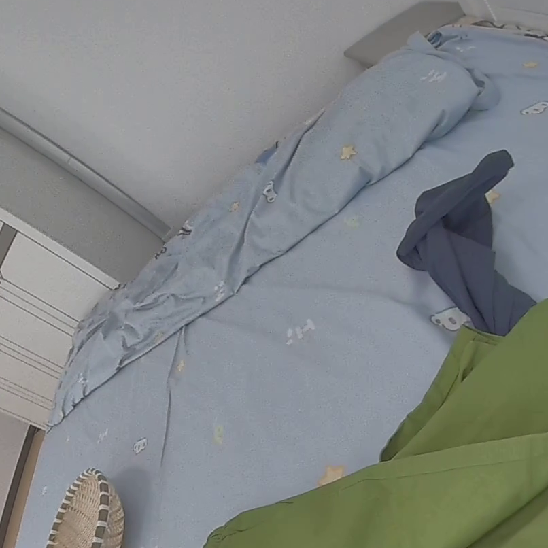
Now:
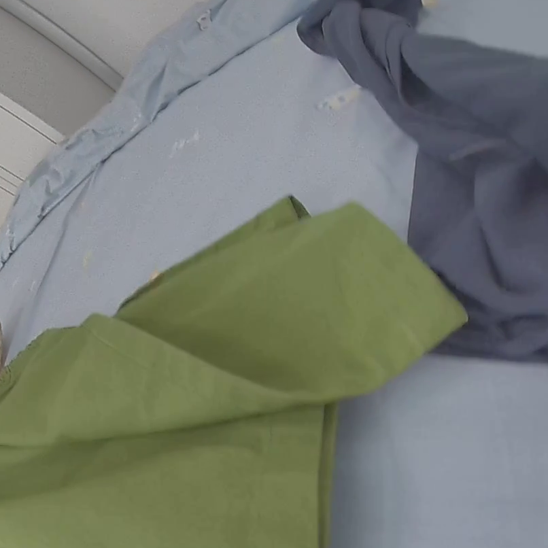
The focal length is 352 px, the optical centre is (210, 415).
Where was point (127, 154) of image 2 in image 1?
[222, 324]
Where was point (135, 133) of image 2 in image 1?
[221, 300]
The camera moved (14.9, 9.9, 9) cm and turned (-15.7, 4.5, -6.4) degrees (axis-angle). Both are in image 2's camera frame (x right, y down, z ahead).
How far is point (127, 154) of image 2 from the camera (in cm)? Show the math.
Match in image 1: (222, 324)
Lens distortion: too large to triangulate
Estimated depth ~ 52.6 cm
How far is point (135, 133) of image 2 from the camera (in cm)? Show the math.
Match in image 1: (221, 300)
Lens distortion: too large to triangulate
Estimated depth ~ 54.6 cm
